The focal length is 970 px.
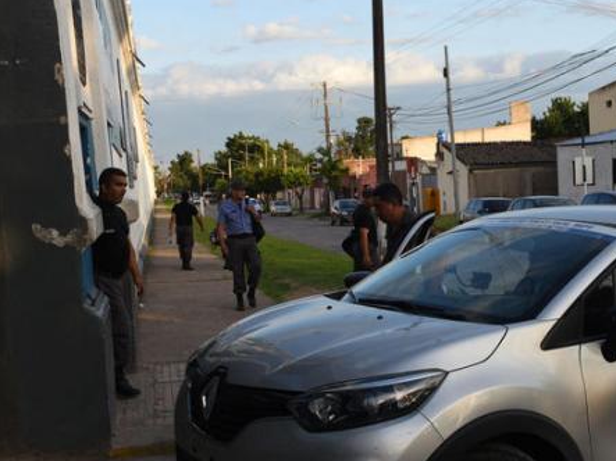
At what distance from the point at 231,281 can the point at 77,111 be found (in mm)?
11550

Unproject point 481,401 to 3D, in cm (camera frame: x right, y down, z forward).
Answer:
(70, 69, 394)

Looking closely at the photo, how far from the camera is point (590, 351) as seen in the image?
432 centimetres

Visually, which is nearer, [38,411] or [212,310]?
[38,411]

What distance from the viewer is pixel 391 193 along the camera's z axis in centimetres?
771

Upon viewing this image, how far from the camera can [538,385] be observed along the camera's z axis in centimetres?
411

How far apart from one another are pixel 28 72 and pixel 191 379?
2.80 m

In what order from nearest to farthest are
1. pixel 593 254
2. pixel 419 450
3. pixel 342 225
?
pixel 419 450
pixel 593 254
pixel 342 225

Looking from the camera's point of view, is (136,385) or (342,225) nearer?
(136,385)

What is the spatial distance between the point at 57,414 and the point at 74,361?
0.36 m

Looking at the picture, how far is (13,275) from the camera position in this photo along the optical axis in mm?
6385

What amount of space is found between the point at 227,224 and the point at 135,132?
14.4 meters

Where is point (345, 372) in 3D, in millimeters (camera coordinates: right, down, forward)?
(153, 580, 3971)

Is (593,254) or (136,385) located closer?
(593,254)

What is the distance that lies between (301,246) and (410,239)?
26.7m

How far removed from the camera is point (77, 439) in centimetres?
642

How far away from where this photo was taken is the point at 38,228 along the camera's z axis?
642 cm

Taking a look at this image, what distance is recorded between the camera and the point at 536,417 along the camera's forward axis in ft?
13.3

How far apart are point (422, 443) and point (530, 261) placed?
4.55ft

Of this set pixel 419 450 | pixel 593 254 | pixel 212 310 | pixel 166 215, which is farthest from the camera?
pixel 166 215

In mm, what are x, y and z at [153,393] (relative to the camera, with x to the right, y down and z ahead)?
(-1256, 1329, 7928)

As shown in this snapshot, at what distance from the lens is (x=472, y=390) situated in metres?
3.93

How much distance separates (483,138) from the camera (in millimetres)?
77903
